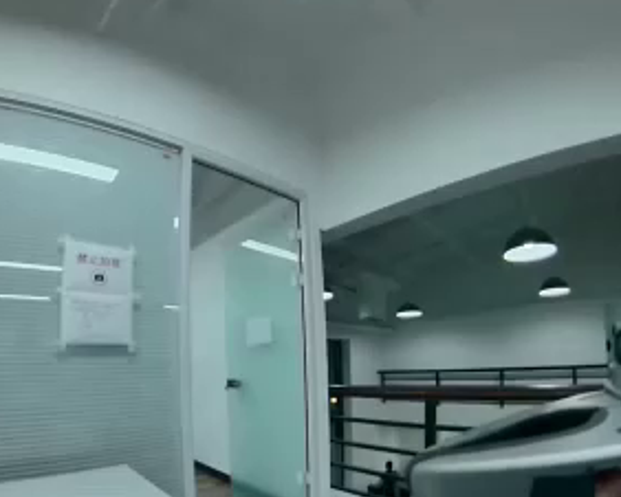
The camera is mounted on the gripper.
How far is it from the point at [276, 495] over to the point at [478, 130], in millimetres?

Best guess: 2825 mm.

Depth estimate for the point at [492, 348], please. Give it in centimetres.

About 325.3 cm from the camera.

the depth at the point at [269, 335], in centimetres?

The camera is 244.5 cm from the point at [269, 335].

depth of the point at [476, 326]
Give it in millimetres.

3431 mm or so.

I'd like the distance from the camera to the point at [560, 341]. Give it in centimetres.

It's roughly 287.6 cm from the lens.

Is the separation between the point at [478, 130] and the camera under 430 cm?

yes

